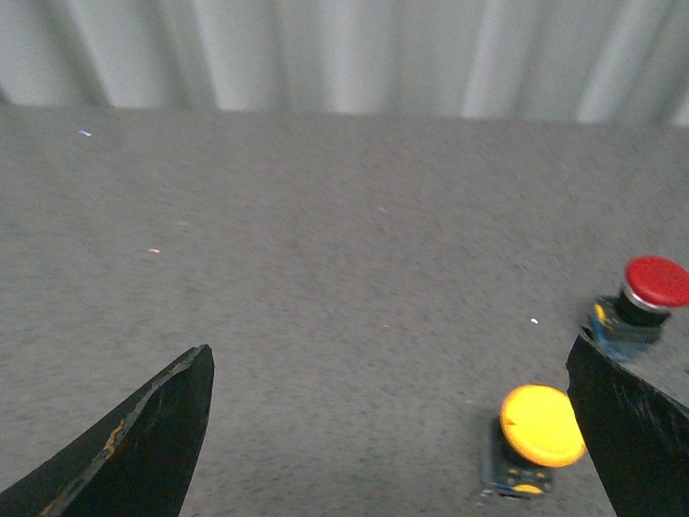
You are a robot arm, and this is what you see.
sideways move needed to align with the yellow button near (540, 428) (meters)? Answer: right: 0.081 m
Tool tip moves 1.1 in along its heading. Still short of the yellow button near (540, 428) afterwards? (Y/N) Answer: Y
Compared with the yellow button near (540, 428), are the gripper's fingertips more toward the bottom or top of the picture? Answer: top
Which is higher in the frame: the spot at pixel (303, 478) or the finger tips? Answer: the finger tips
